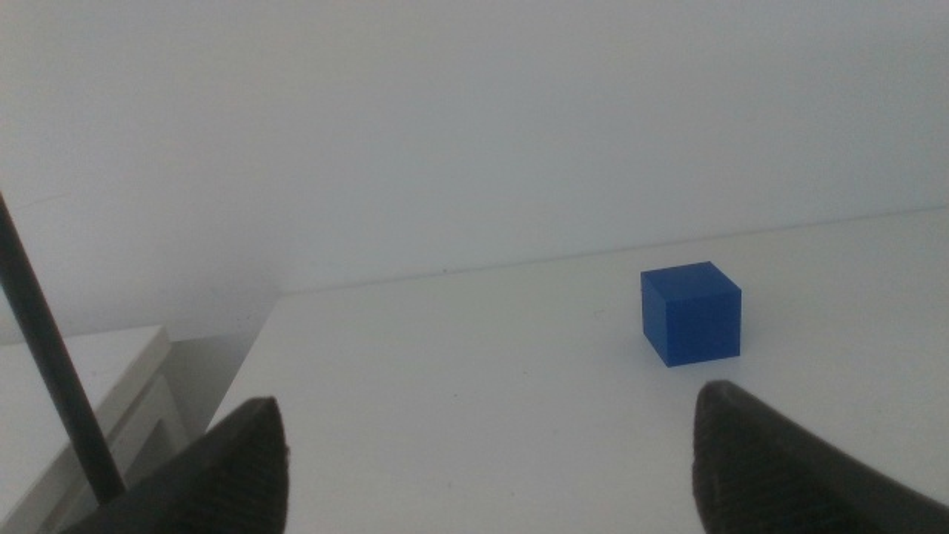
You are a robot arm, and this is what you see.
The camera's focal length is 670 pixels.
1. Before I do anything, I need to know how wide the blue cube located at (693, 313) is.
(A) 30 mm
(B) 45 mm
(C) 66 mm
C
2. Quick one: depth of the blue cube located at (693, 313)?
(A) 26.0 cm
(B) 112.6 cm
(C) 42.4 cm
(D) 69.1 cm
C
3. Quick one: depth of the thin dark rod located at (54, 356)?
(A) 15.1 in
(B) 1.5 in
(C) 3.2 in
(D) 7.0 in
A
